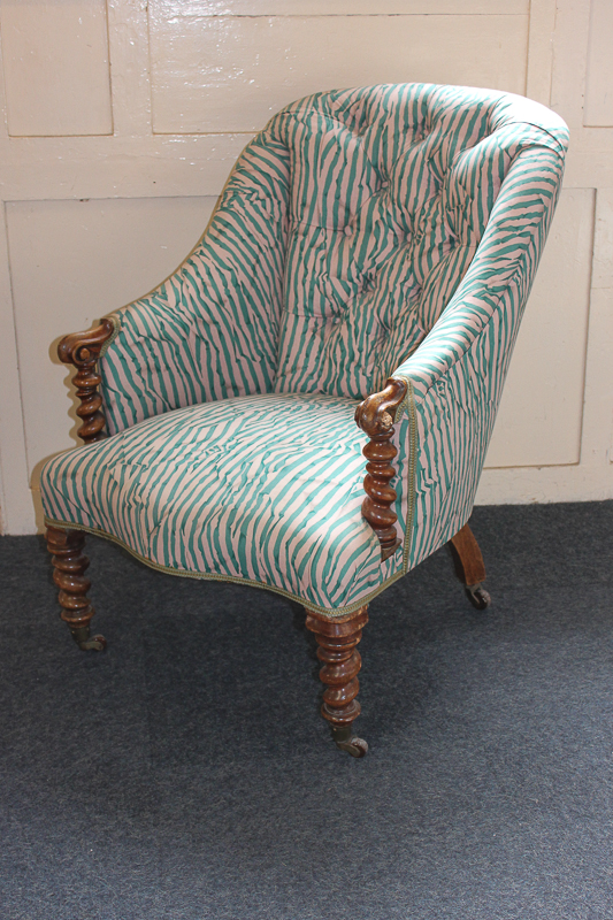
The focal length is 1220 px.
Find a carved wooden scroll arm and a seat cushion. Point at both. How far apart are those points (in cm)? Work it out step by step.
Carved wooden scroll arm: pixel (381, 461), depth ≈ 169.1 cm
Seat cushion: pixel (235, 493), depth ≈ 178.3 cm
Gap across the image ≈ 21.3 cm
Depth gap = 178.3 - 169.1 = 9.2 cm
Distance = sqrt(gap across the image^2 + depth gap^2) = sqrt(21.3^2 + 9.2^2) = 23.2 cm
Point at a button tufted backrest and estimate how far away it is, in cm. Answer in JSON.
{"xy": [326, 250], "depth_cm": 218.0}
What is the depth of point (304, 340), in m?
2.204
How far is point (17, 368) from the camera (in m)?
2.526
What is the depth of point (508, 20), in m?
2.384
